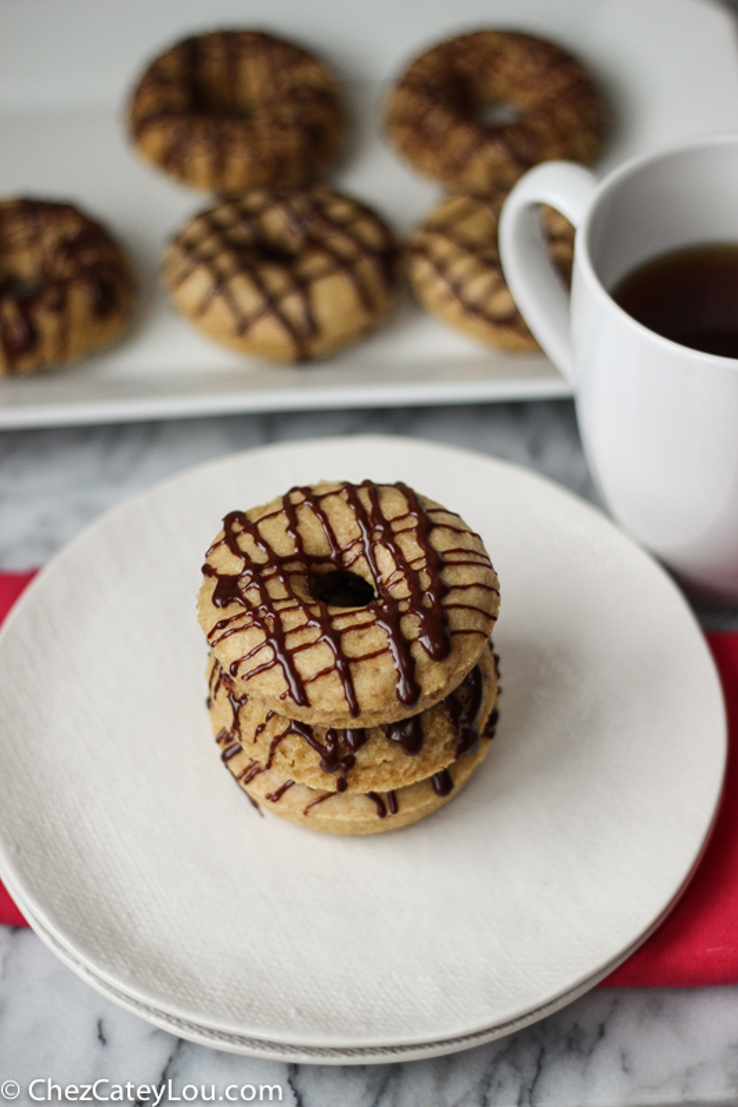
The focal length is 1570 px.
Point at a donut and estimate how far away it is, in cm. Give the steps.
Pixel: (348, 602)
Endpoints: (198, 602), (497, 605)
Size in pixels = √((497 − 198)² + (605 − 602)²) = 299 px
Actual size ≈ 8.1 cm
Depth = focal length × actual size / size in pixels = 1570 × 8.1 / 299 = 42.5 cm
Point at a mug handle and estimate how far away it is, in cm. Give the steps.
Pixel: (535, 259)
Endpoints: (546, 162), (554, 364)
Size in pixels = √((554 − 546)² + (364 − 162)²) = 202 px
Actual size ≈ 6.9 cm
Depth = focal length × actual size / size in pixels = 1570 × 6.9 / 202 = 53.6 cm
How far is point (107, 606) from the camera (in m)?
0.512
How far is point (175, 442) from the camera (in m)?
0.616
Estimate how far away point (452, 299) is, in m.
0.626
